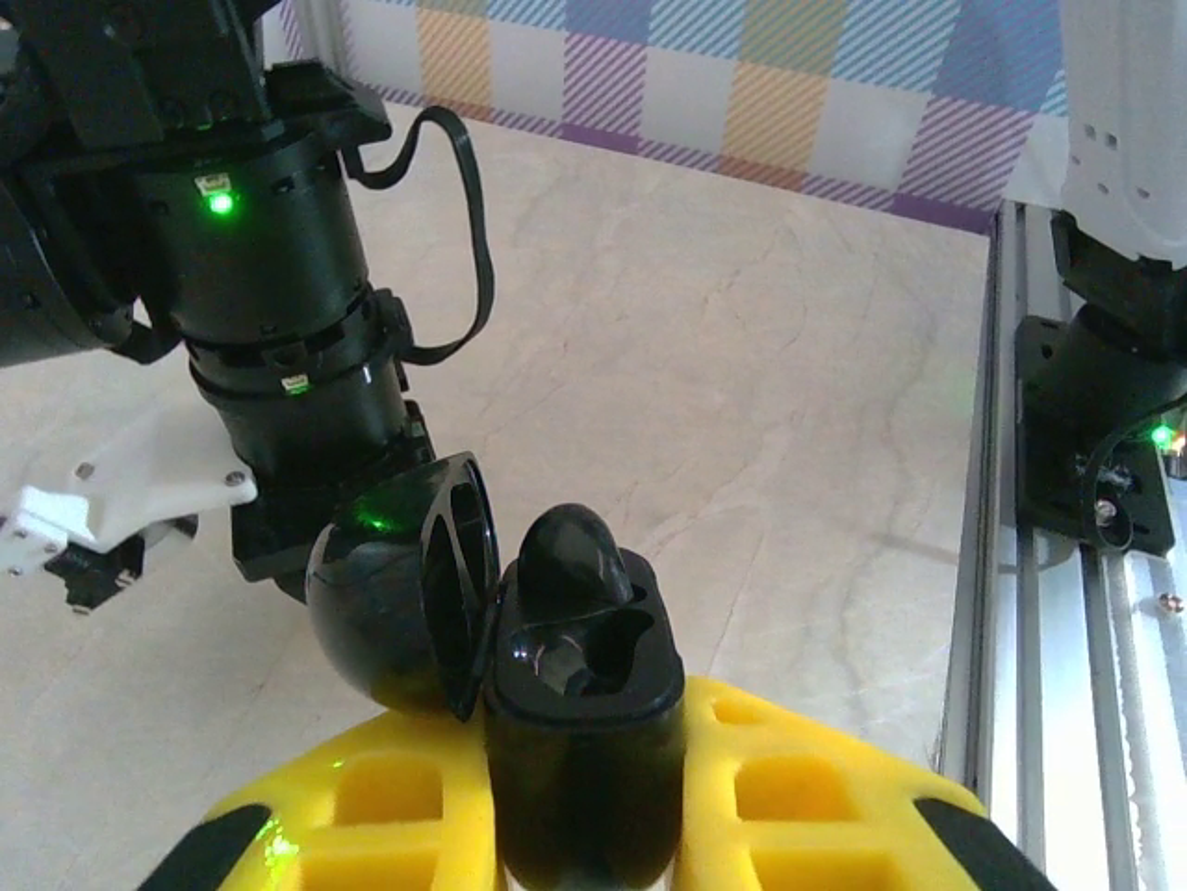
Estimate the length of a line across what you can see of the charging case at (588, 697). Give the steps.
Real span ~ 1.9 cm
Endpoints: (483, 697), (683, 697)
Apparent span = 683 - 483 = 200 px
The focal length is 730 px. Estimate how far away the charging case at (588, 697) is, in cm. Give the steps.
Distance = focal length * real span / apparent span = 730 * 1.9 / 200 = 6.9 cm
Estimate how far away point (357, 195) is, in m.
0.61
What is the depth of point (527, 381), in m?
0.44
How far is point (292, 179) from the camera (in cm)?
17.5
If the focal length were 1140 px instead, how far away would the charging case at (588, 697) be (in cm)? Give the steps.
Distance = focal length * real span / apparent span = 1140 * 1.9 / 200 = 10.8 cm
